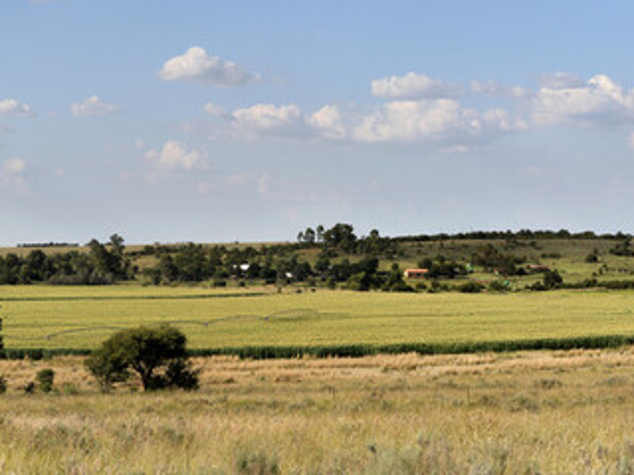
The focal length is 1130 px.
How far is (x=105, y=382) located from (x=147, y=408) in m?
22.6

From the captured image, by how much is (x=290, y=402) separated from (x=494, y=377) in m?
19.0

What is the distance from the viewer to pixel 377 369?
54.7 metres

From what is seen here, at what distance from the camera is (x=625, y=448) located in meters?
8.12

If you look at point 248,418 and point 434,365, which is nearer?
point 248,418

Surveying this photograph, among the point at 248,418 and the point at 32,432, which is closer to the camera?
the point at 32,432

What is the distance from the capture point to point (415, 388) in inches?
1383

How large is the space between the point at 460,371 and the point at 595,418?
36.2 m

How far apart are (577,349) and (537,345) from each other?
2956 mm

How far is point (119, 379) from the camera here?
156ft

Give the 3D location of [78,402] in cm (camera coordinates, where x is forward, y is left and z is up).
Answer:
(2921, 602, -420)

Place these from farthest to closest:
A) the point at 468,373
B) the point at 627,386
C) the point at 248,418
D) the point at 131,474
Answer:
the point at 468,373, the point at 627,386, the point at 248,418, the point at 131,474

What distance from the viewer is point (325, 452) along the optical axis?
8.28m

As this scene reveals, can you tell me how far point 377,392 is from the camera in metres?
32.1

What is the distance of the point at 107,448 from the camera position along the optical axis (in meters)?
8.95

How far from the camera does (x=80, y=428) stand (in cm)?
1098

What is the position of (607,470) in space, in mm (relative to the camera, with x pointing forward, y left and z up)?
(7085, -1839, -1476)

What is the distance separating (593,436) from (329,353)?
56976 millimetres

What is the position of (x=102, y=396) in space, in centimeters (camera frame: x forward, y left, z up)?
(3622, 673, -503)

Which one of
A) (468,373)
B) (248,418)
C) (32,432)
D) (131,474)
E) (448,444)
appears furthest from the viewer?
(468,373)

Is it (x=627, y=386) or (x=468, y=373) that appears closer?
(x=627, y=386)

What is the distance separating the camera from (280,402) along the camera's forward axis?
85.7 ft

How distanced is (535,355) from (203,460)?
55408 millimetres
